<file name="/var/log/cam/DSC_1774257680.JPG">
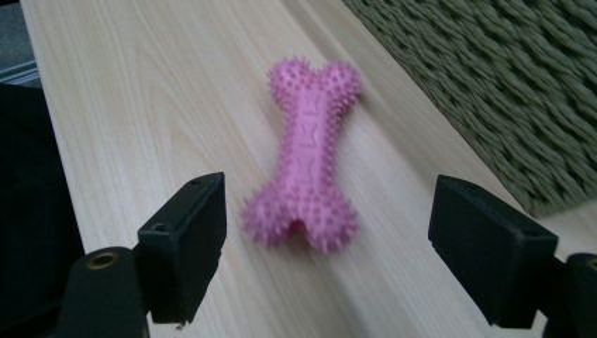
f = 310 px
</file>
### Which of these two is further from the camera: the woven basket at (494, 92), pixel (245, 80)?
pixel (245, 80)

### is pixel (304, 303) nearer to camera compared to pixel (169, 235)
nope

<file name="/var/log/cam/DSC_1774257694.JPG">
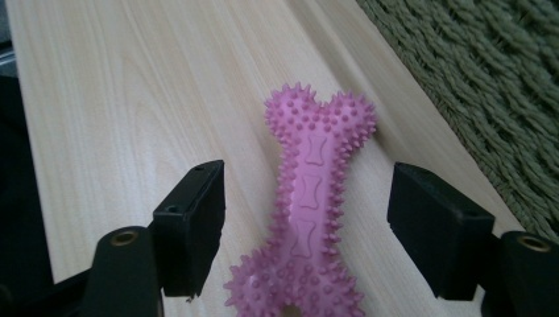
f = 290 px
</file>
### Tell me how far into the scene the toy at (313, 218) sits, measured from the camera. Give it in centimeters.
12.6

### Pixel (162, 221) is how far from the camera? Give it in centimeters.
6.7

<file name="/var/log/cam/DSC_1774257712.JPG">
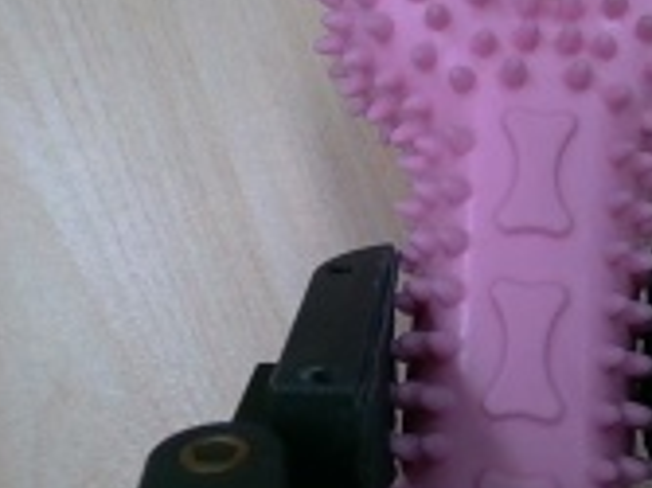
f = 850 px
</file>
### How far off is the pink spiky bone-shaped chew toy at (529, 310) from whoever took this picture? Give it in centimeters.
7.7

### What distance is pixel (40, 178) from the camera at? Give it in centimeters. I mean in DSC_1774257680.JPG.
24.8

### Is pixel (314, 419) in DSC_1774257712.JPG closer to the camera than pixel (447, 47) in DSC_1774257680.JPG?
yep

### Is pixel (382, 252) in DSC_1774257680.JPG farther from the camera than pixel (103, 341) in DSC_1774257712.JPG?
yep

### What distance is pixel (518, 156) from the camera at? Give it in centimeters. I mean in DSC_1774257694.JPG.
13.4

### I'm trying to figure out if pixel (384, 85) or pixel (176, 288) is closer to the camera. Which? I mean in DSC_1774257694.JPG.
pixel (176, 288)

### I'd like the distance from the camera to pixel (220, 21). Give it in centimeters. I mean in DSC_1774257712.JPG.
14.5

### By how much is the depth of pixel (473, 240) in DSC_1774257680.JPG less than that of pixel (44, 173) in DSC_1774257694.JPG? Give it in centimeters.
9.1

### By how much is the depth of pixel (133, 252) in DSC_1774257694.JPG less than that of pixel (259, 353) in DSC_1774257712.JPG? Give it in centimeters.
7.0

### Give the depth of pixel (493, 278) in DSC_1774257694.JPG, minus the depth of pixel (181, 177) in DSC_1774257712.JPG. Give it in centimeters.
-7.5

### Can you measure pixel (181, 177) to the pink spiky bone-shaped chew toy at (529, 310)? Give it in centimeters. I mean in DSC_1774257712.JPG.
7.7

